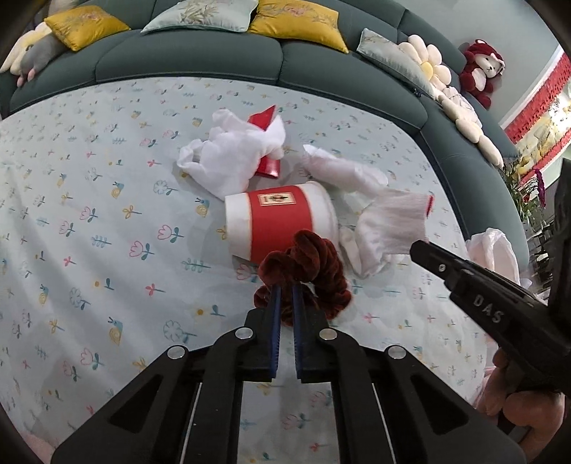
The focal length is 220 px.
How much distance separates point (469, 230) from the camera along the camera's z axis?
1.893ft

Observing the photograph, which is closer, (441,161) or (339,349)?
(339,349)

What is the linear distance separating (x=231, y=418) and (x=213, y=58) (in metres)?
0.805

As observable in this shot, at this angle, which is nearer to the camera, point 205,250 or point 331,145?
point 205,250

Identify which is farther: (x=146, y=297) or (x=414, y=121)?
(x=414, y=121)

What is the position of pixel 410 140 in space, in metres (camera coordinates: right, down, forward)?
(0.276, -0.202, 0.405)

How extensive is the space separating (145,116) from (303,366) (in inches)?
12.84

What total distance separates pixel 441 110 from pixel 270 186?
3.876 feet

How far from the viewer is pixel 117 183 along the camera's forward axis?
17.7 cm

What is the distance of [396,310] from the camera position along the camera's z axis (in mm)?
204

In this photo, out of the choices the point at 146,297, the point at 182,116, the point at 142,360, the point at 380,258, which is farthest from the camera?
the point at 182,116

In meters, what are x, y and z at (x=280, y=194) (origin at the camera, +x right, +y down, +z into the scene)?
(-0.004, -0.031, 0.180)

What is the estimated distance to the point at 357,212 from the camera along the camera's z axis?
249 mm

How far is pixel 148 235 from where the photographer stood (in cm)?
16.8

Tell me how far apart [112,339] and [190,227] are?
12.1 centimetres

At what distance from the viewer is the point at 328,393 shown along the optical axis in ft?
0.485

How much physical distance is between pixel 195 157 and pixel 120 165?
9.2cm

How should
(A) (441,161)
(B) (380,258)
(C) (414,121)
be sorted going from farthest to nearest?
(C) (414,121), (A) (441,161), (B) (380,258)

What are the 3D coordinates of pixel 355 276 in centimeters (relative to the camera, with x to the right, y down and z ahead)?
(6.9, 4.3, 20.9)

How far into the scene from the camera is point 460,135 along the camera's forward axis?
72.4 cm

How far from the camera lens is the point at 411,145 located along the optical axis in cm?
39.5

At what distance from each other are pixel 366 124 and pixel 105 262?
0.441m

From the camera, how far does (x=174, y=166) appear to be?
0.206 meters
